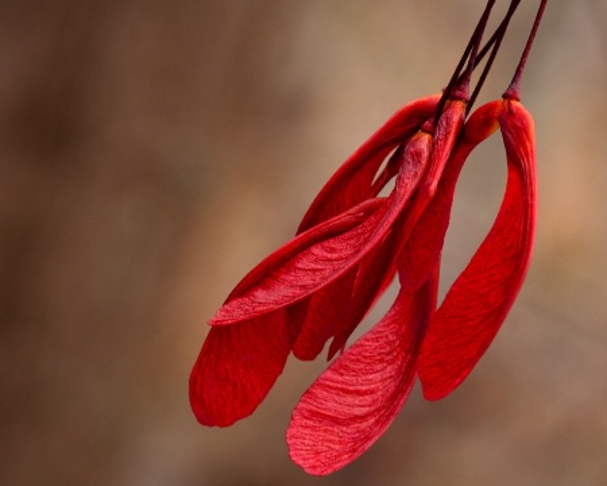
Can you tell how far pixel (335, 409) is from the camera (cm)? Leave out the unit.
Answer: 8.5
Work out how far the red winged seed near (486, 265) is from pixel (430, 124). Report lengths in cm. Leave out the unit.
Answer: 1.2
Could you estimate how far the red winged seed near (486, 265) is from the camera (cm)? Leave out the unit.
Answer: 8.7
